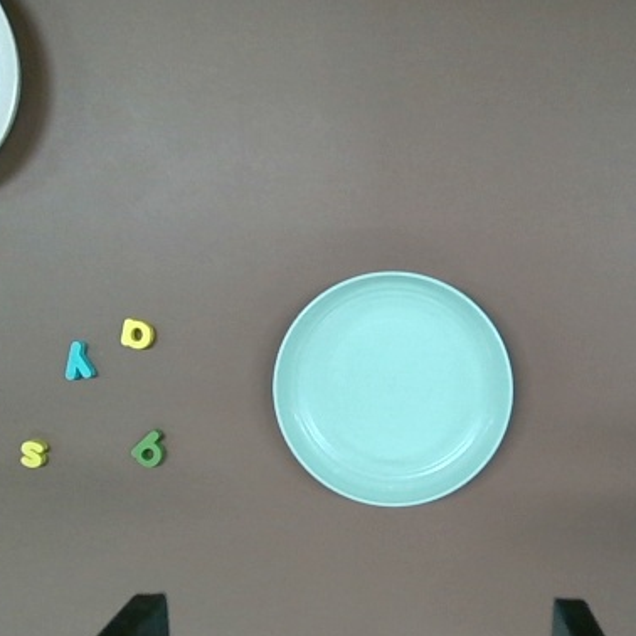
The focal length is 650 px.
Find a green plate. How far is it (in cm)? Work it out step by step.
Pixel: (392, 389)
Opposite edges: (273, 389), (514, 389)
Apparent size = 514 - 273 = 241 px
Physical size: about 20.0 cm
Depth = focal length * physical size / apparent size = 650 * 20.0 / 241 = 53.9 cm
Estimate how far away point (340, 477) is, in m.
0.566
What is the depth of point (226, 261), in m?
0.554
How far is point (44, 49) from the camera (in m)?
0.533
